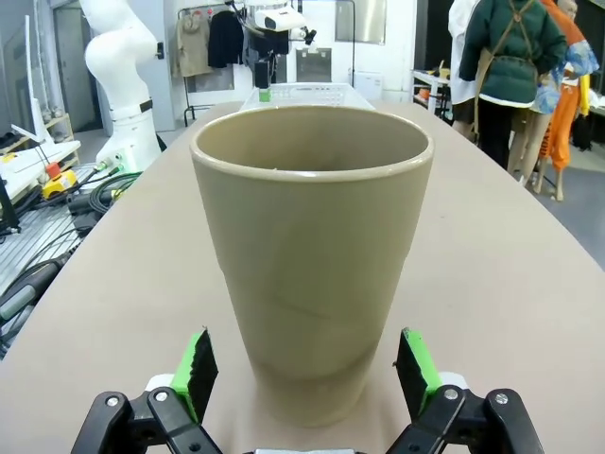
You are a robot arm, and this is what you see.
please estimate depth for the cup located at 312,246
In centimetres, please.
9.8 centimetres
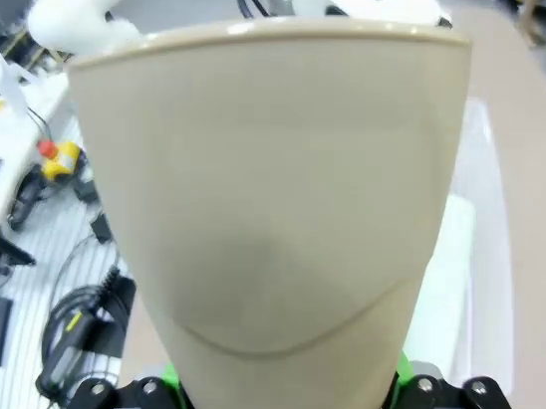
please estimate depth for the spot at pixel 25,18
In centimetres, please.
213.1 centimetres
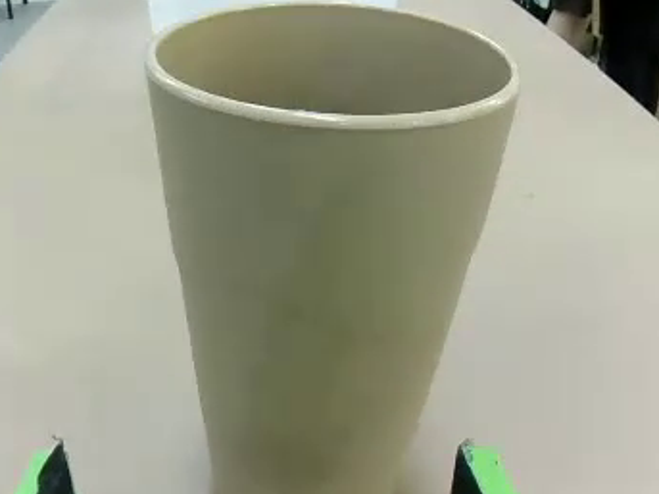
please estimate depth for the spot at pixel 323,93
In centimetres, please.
20.0 centimetres
